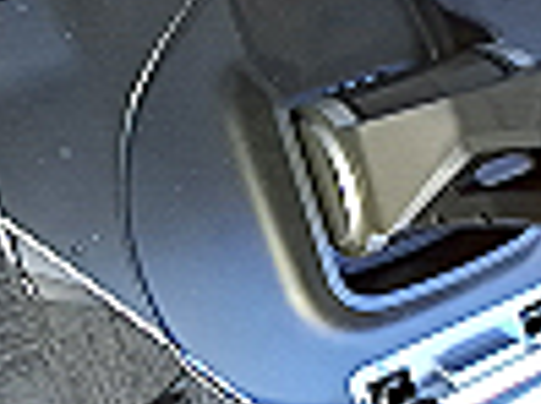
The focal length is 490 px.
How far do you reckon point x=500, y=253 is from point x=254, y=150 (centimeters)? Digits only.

22.7

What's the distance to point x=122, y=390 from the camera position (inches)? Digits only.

25.9

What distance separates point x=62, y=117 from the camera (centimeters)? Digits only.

37.5

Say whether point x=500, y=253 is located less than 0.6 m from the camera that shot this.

yep

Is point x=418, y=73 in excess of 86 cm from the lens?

nope

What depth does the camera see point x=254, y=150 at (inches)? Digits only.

15.6

